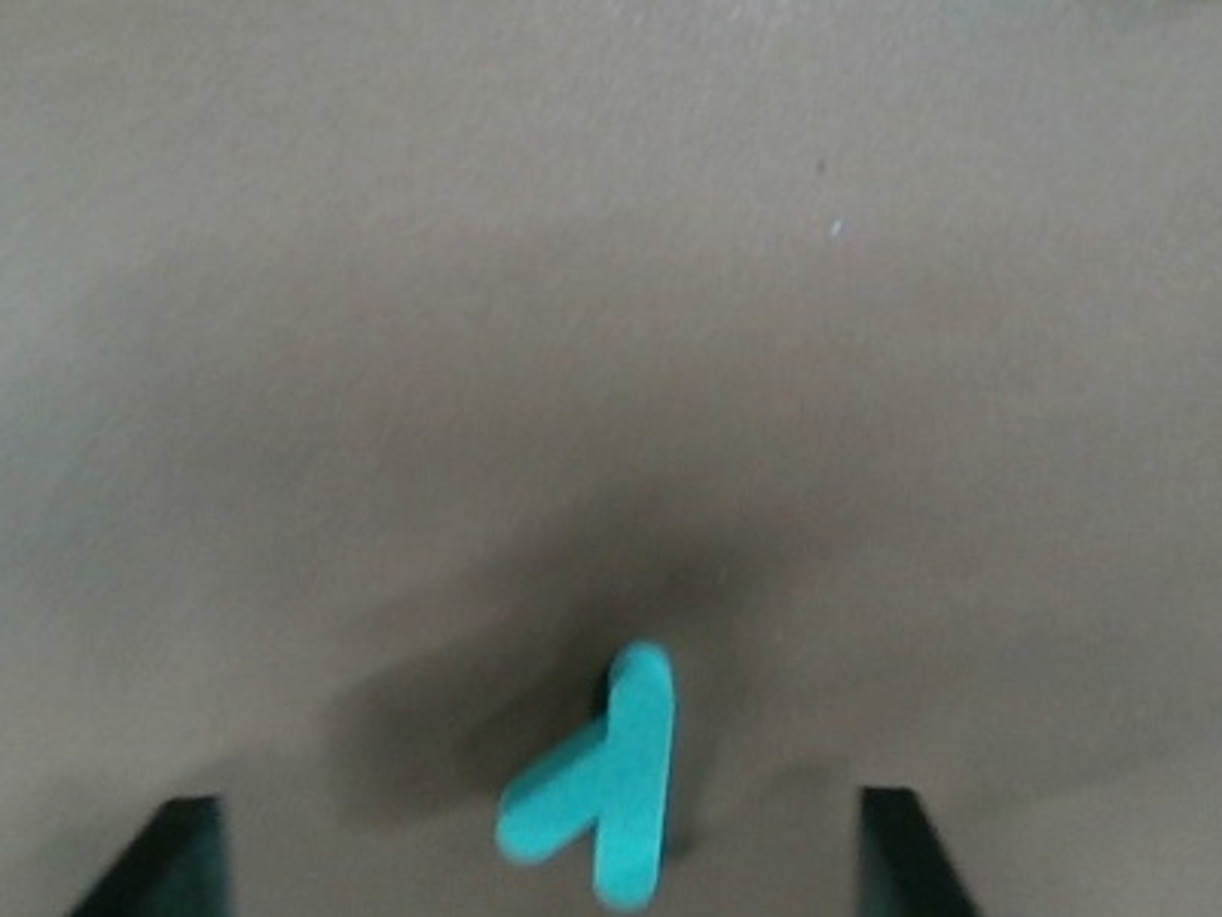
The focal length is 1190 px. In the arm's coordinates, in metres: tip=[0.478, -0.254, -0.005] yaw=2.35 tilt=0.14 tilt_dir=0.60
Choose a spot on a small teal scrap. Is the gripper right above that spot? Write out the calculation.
Small teal scrap: at (606, 777)
Going straight down, the gripper lands at: (546, 824)
Error right in the picture: about 0.008 m
Error up in the picture: about 0.010 m
Picture right, in the arm's axes = (cos(yaw), sin(yaw)) = (cos(2.35), sin(2.35)) = (-0.703, 0.711)
Picture up, in the arm's axes = (-sin(yaw), cos(yaw)) = (-0.711, -0.703)
Move = error right * picture right + error up * picture up = 0.008 * (-0.703, 0.711) + 0.010 * (-0.711, -0.703) = (-0.013, -0.001) m
New position = tip + move = (0.478, -0.254) + (-0.013, -0.001) = (0.465, -0.255) m
Distance to move = sqrt((-0.013)^2 + (-0.001)^2) = 0.013 m
Lined up (within 0.02 m)? 0.013 < 0.02, so yes
